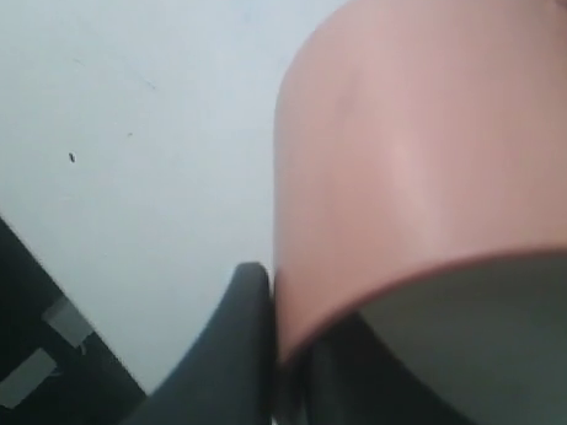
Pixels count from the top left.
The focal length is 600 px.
Figure out whether the spot at pixel (511, 403) or the pink mug at (434, 133) is nearer the camera. Reply in plain English.
=> When the pink mug at (434, 133) and the spot at pixel (511, 403) are compared by distance to the camera, the closer is the pink mug at (434, 133).
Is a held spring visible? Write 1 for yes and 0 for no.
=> 0
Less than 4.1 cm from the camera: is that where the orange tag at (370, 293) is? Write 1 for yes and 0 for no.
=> I can't find the orange tag in this picture.
